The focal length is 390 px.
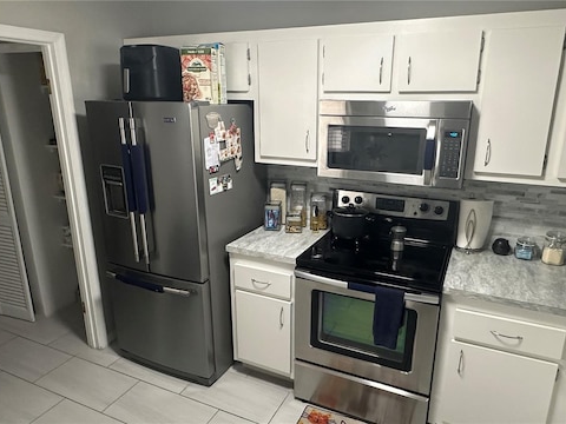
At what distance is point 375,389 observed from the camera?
196 cm

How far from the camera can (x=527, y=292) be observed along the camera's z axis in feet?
5.33

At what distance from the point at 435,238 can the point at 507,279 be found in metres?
0.49

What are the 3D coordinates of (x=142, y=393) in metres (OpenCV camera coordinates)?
(-0.82, 1.07, 2.32)

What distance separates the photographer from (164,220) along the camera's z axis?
2.15 m

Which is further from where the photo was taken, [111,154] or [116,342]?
[116,342]

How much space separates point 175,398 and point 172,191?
1210 millimetres

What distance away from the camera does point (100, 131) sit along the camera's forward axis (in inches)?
86.3

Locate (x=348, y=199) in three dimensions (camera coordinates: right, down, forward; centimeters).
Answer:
(41, -8, 238)

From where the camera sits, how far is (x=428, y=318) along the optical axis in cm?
173

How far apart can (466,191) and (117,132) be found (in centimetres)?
195

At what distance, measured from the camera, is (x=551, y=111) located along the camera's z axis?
1650mm

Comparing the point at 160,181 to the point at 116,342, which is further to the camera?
the point at 116,342

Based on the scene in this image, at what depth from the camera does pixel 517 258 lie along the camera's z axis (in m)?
1.98

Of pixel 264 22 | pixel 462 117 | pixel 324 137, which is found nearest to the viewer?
pixel 462 117

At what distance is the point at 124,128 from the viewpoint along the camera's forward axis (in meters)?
2.08

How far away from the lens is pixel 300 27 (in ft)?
7.21

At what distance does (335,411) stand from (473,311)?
0.98 metres

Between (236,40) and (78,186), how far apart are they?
1292 mm

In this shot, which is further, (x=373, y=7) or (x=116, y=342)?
(x=116, y=342)

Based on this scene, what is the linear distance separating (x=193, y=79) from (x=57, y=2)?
831mm

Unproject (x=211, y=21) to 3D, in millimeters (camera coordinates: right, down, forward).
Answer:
(-472, -1272, 2615)

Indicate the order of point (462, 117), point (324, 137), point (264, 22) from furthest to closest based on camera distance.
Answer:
point (264, 22) > point (324, 137) > point (462, 117)
